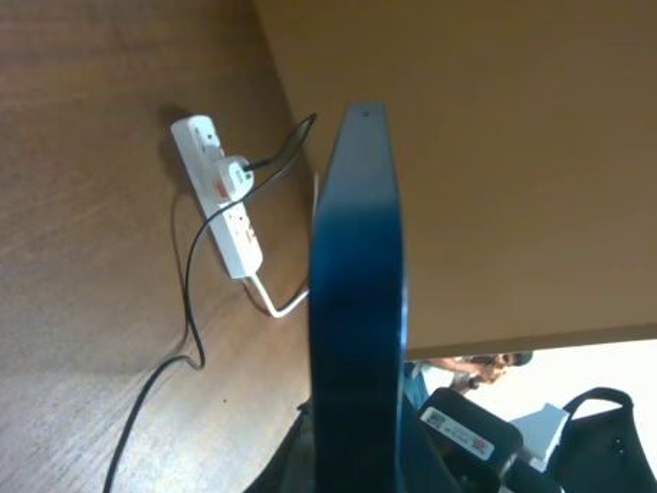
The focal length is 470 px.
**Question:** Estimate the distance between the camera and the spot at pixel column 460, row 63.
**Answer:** 80.6 centimetres

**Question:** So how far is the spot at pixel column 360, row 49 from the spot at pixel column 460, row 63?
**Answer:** 18.5 centimetres

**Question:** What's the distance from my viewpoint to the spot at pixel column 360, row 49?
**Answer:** 85.1 centimetres

